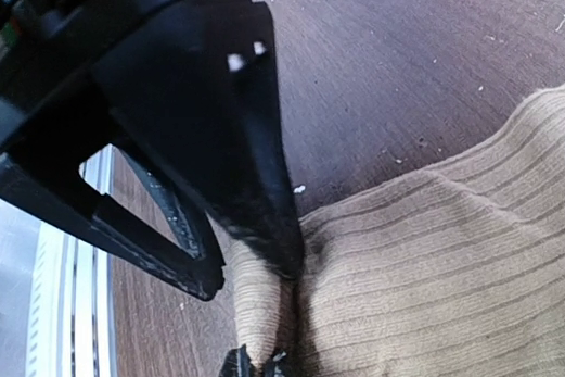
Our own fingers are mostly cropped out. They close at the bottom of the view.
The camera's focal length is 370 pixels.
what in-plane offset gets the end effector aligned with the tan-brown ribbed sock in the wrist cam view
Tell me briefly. Roughly 4.5 centimetres to the right and 2.5 centimetres up.
